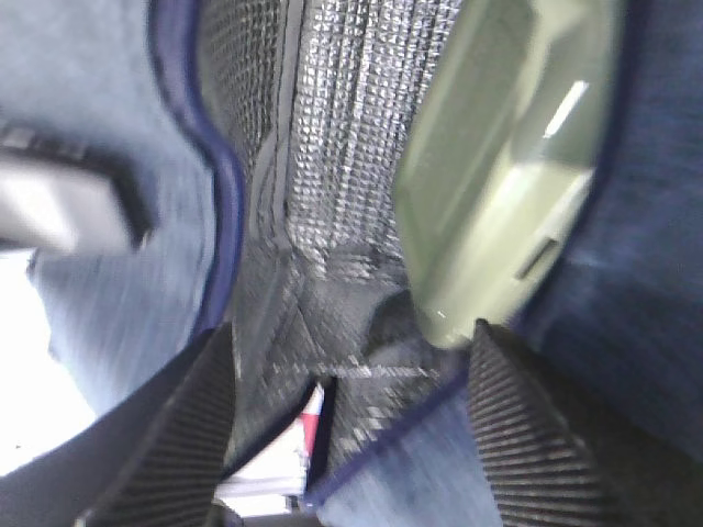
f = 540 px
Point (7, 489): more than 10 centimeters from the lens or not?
no
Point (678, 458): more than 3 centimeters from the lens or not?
yes
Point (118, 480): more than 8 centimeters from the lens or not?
no
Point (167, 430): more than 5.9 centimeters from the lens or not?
yes
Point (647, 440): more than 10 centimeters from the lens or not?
no
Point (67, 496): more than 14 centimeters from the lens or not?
no
